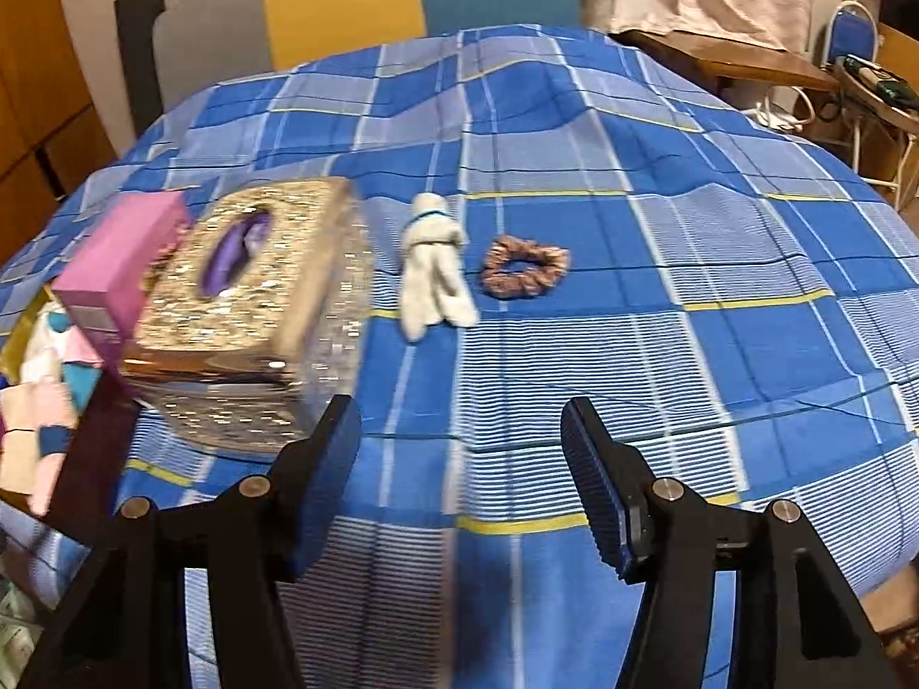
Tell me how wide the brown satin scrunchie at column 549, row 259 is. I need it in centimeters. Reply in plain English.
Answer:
The physical width of the brown satin scrunchie at column 549, row 259 comes out to 5.9cm.
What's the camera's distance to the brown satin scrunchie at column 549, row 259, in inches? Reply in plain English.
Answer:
Relative to the camera, the brown satin scrunchie at column 549, row 259 sits at a depth of 13.1in.
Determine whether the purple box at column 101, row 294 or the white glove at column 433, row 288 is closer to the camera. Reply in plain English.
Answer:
When the purple box at column 101, row 294 and the white glove at column 433, row 288 are compared by distance to the camera, the closer is the purple box.
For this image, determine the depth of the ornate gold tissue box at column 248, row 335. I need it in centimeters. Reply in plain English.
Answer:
From the viewpoint of this photo, the ornate gold tissue box at column 248, row 335 is 17.9cm away.
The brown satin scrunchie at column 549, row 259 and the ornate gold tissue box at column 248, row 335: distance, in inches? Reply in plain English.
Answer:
The distance of the brown satin scrunchie at column 549, row 259 from the ornate gold tissue box at column 248, row 335 is about 9.1in.
